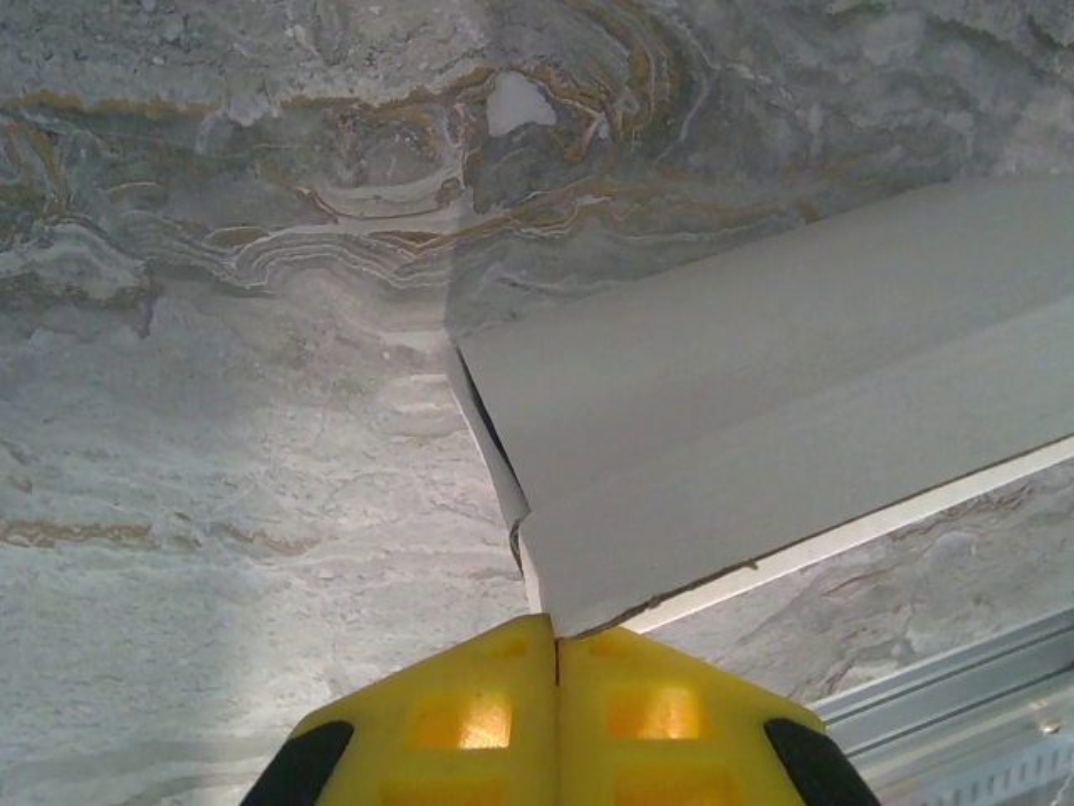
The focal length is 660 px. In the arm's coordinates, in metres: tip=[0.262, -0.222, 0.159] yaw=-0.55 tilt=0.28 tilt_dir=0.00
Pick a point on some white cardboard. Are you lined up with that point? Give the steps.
White cardboard: at (829, 382)
Going straight down, the gripper lands at: (455, 388)
Offset right in the picture ≈ 0.058 m
Offset up in the picture ≈ 0.028 m
Picture right, in the arm's axes = (cos(yaw), sin(yaw)) = (cos(-0.55), sin(-0.55)) = (0.853, -0.523)
Picture up, in the arm's axes = (-sin(yaw), cos(yaw)) = (0.523, 0.853)
Move = offset right × picture right + offset up × picture up = 0.058 × (0.853, -0.523) + 0.028 × (0.523, 0.853) = (0.064, -0.006) m
Goal = tip + move = (0.262, -0.222) + (0.064, -0.006) = (0.326, -0.228) m
Length of the move = √(0.064² + (-0.006)²) = 0.064 m
Lined up (within 0.02 m)? 0.064 ≥ 0.02, so no
